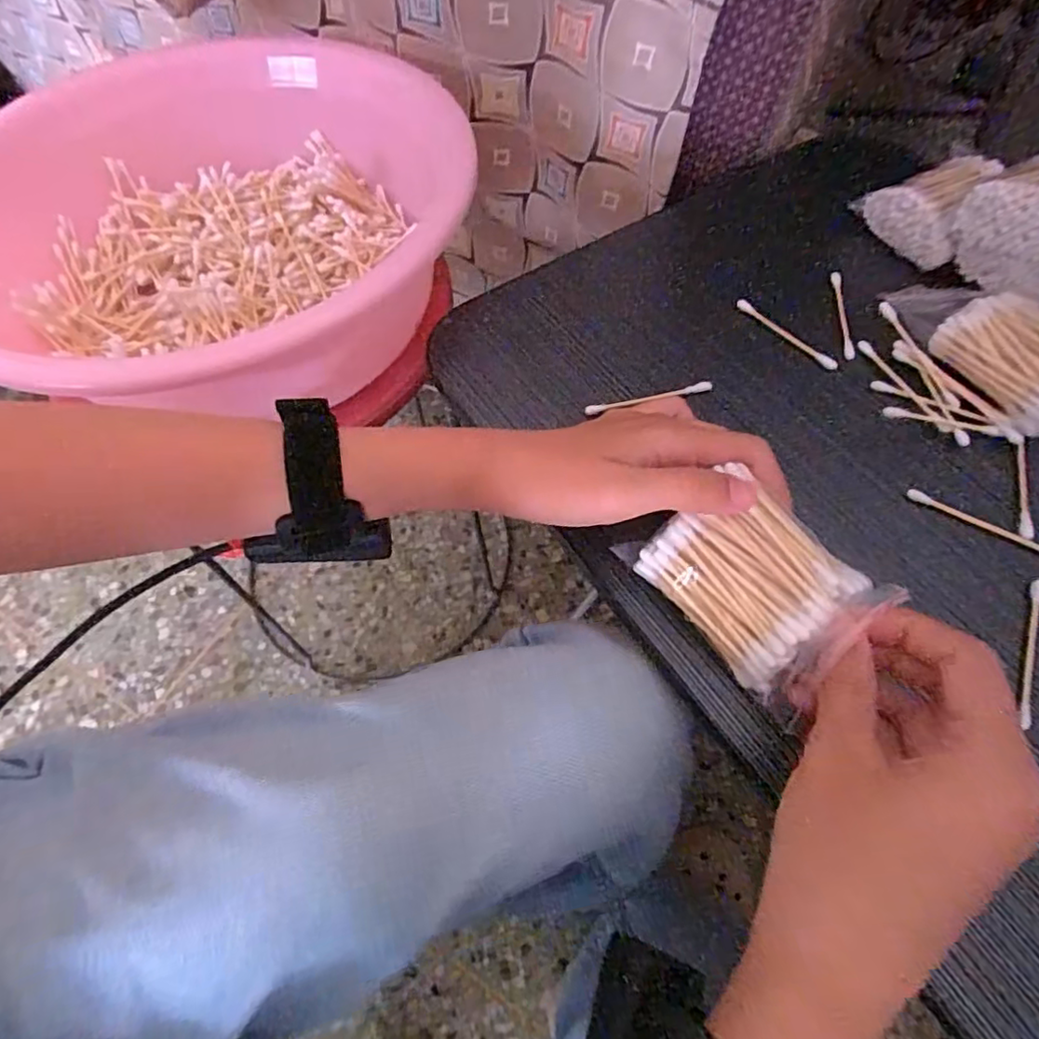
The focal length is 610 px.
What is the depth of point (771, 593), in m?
0.229
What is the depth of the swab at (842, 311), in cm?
35.8
